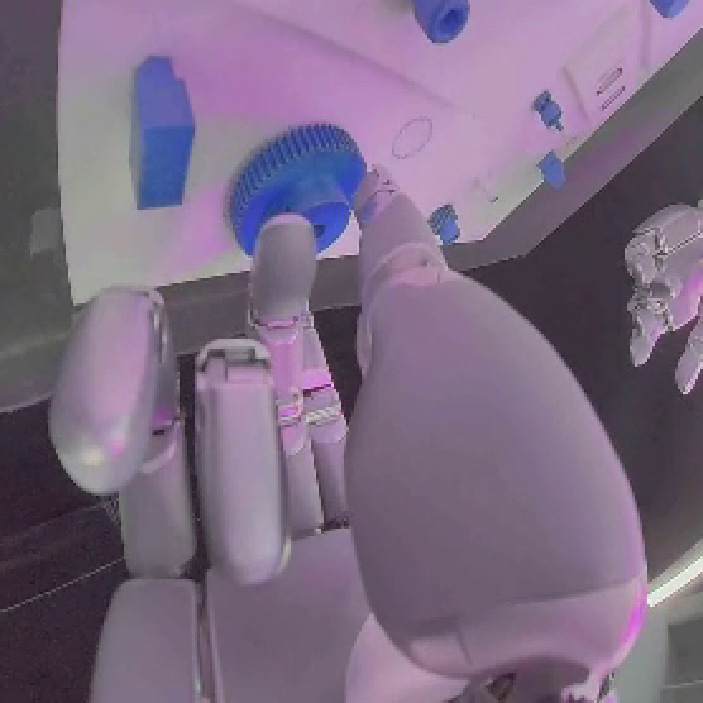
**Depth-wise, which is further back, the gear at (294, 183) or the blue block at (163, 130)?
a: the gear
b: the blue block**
a

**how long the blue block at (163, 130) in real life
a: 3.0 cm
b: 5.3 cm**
a

